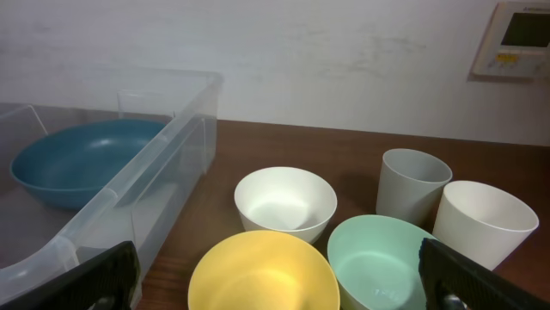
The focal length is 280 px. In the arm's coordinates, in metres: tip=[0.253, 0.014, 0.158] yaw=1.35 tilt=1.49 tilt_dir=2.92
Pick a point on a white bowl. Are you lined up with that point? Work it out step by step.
White bowl: pixel (285, 198)
Spot straight below the gripper: below the picture
Offset right in the picture ≈ 0.023 m
Offset up in the picture ≈ 0.238 m
Picture right, in the arm's axes = (cos(yaw), sin(yaw)) = (cos(1.35), sin(1.35)) = (0.219, 0.976)
Picture up, in the arm's axes = (-sin(yaw), cos(yaw)) = (-0.976, 0.219)
Move = offset right × picture right + offset up × picture up = 0.023 × (0.219, 0.976) + 0.238 × (-0.976, 0.219) = (-0.227, 0.075) m
New position = tip + move = (0.253, 0.014) + (-0.227, 0.075) = (0.026, 0.089) m
Distance to move = √((-0.227)² + 0.075²) = 0.239 m
Lined up (within 0.02 m)? 0.239 ≥ 0.02, so no
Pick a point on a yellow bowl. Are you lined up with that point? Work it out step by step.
Yellow bowl: pixel (262, 271)
Spot straight below the gripper: below the picture
Offset right in the picture ≈ -0.003 m
Offset up in the picture ≈ 0.121 m
Picture right, in the arm's axes = (cos(yaw), sin(yaw)) = (cos(1.35), sin(1.35)) = (0.219, 0.976)
Picture up, in the arm's axes = (-sin(yaw), cos(yaw)) = (-0.976, 0.219)
Move = offset right × picture right + offset up × picture up = -0.003 × (0.219, 0.976) + 0.121 × (-0.976, 0.219) = (-0.119, 0.024) m
New position = tip + move = (0.253, 0.014) + (-0.119, 0.024) = (0.134, 0.038) m
Distance to move = √((-0.119)² + 0.024²) = 0.121 m
Lined up (within 0.02 m)? 0.121 ≥ 0.02, so no
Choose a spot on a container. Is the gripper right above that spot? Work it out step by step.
Container: pixel (143, 192)
Spot straight below the gripper: below the picture
Offset right in the picture ≈ -0.102 m
Offset up in the picture ≈ 0.116 m
Picture right, in the arm's axes = (cos(yaw), sin(yaw)) = (cos(1.35), sin(1.35)) = (0.219, 0.976)
Picture up, in the arm's axes = (-sin(yaw), cos(yaw)) = (-0.976, 0.219)
Move = offset right × picture right + offset up × picture up = -0.102 × (0.219, 0.976) + 0.116 × (-0.976, 0.219) = (-0.136, -0.074) m
New position = tip + move = (0.253, 0.014) + (-0.136, -0.074) = (0.117, -0.060) m
Distance to move = √((-0.136)² + (-0.074)²) = 0.155 m
Lined up (within 0.02 m)? 0.155 ≥ 0.02, so no
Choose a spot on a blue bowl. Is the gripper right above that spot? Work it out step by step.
Blue bowl: pixel (64, 168)
Spot straight below the gripper: below the picture
Offset right in the picture ≈ -0.294 m
Offset up in the picture ≈ 0.269 m
Picture right, in the arm's axes = (cos(yaw), sin(yaw)) = (cos(1.35), sin(1.35)) = (0.219, 0.976)
Picture up, in the arm's axes = (-sin(yaw), cos(yaw)) = (-0.976, 0.219)
Move = offset right × picture right + offset up × picture up = -0.294 × (0.219, 0.976) + 0.269 × (-0.976, 0.219) = (-0.327, -0.228) m
New position = tip + move = (0.253, 0.014) + (-0.327, -0.228) = (-0.074, -0.214) m
Distance to move = √((-0.327)² + (-0.228)²) = 0.399 m
Lined up (within 0.02 m)? 0.399 ≥ 0.02, so no
